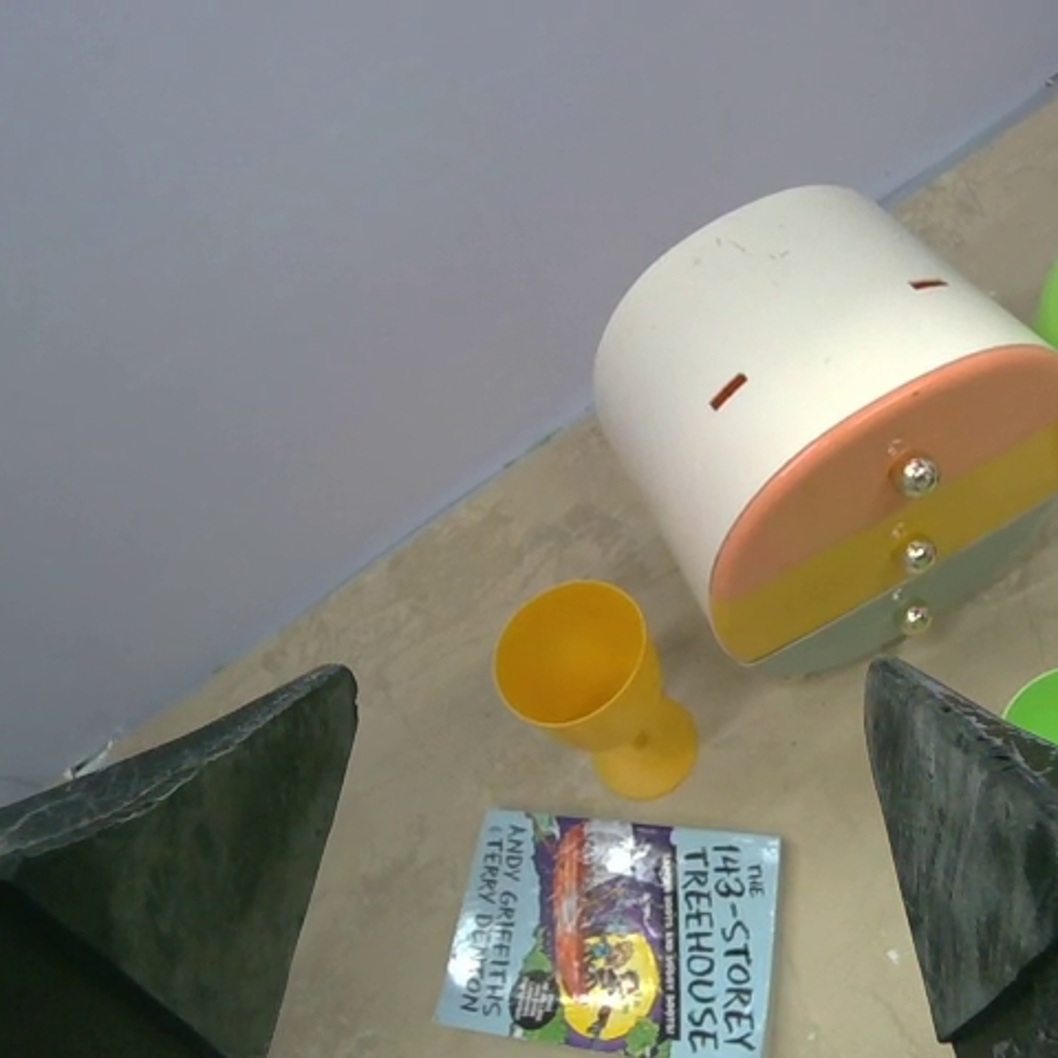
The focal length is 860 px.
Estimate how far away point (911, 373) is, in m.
0.387
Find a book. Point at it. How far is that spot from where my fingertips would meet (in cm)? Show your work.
Where the fingertips would meet: at (607, 681), depth ~ 14.8 cm
Book: at (622, 937), depth ~ 51.2 cm
Forward = object depth - fingertip depth = 51.2 - 14.8 = 36.4 cm
Right of the fingertips ~ -1.1 cm
Down from the fingertips ~ 21.6 cm
Straight-line distance = sqrt(forward**2 + right**2 + down**2) = sqrt(36.4**2 + (-1.1)**2 + 21.6**2) = 42.3 cm
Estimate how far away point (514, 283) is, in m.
0.657
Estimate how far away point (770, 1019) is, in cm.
49.0
